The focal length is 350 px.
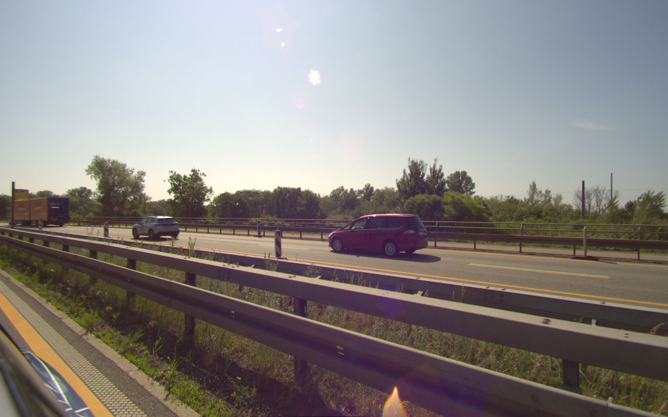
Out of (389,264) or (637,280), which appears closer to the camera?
(637,280)

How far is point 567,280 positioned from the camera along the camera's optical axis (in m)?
9.38

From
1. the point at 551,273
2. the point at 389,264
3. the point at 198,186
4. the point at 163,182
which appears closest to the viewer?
the point at 551,273

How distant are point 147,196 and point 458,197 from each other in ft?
197

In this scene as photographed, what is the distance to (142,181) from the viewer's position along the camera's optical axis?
6332 cm

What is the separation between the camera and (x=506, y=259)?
13.5m

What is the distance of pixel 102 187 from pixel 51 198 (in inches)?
584

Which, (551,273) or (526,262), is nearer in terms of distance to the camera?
(551,273)

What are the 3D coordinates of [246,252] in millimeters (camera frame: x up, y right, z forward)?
(-2154, -4068, 17206)

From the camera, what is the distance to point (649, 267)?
11060 millimetres

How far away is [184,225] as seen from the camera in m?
23.7

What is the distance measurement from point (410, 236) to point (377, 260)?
5.22 ft

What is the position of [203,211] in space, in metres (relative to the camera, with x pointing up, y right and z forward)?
(-0.53, -17.06, 47.13)

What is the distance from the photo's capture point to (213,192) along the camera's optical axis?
49651 mm

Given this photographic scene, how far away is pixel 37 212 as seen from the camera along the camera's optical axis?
50.8m

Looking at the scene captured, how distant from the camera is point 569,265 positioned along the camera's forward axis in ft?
39.2

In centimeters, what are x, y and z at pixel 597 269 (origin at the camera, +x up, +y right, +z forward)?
(-191, 850, 1099)

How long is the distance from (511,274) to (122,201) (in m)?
65.3

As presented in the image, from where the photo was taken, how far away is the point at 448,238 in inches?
514

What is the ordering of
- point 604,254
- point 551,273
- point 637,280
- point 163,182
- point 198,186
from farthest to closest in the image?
point 163,182 > point 198,186 > point 604,254 > point 551,273 > point 637,280

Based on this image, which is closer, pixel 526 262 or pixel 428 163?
pixel 526 262

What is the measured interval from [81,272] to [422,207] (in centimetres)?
2173

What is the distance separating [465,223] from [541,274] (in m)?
6.96
